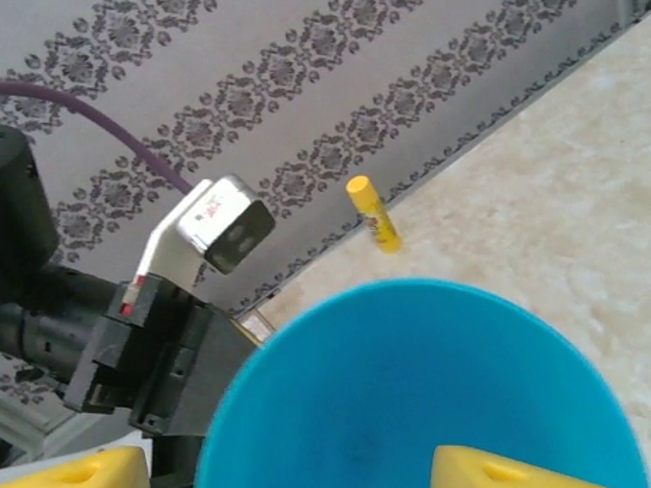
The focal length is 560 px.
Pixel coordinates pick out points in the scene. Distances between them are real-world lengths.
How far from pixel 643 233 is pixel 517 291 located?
4.84 inches

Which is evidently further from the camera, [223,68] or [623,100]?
[623,100]

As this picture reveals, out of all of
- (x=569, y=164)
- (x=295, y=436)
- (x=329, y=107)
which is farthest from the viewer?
(x=329, y=107)

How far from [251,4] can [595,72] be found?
1.423ft

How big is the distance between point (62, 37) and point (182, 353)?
1.397 feet

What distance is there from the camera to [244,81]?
2.076ft

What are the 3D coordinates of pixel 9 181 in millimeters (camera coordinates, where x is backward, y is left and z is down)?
(-238, 141, -28)

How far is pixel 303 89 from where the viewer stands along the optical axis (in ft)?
2.19

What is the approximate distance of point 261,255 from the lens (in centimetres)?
75.8

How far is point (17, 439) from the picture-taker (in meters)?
0.69

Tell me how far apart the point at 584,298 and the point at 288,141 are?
14.79 inches

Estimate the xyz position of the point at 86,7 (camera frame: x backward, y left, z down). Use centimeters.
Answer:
(-53.0, 23.3, -23.0)

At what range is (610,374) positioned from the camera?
45.8 centimetres

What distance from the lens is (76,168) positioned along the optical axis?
596 mm

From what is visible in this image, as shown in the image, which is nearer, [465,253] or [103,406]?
[103,406]

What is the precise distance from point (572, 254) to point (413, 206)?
20.6 cm

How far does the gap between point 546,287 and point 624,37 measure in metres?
0.40

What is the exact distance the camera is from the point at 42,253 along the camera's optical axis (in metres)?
0.27

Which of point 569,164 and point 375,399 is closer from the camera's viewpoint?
point 375,399

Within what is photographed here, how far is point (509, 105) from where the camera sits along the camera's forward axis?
0.81 meters

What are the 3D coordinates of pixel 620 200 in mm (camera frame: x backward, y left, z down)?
(-570, -292, -42)

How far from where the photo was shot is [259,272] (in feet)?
2.52

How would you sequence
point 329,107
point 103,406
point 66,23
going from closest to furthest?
point 103,406, point 66,23, point 329,107
